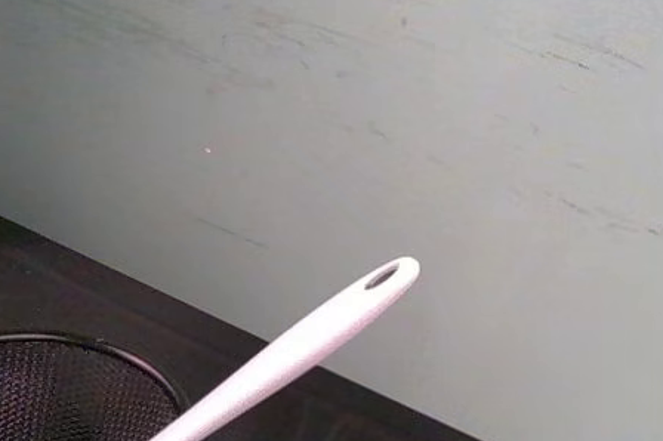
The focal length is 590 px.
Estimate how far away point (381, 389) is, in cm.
78.8
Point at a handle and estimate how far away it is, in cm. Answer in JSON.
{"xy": [333, 321], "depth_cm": 15.9}
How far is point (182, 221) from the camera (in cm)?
78.8
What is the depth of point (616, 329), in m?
0.67
